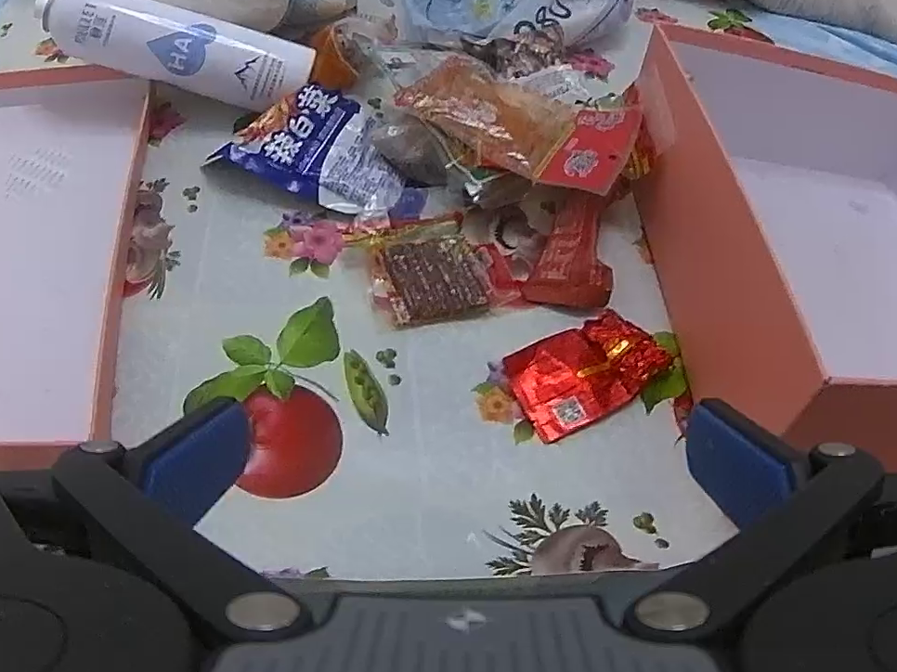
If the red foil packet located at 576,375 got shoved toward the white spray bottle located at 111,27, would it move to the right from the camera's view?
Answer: No.
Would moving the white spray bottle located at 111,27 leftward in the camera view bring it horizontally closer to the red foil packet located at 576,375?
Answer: No.
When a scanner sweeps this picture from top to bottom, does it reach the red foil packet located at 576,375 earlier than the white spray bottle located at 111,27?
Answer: No.
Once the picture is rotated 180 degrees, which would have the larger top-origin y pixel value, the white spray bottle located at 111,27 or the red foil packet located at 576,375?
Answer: The white spray bottle.
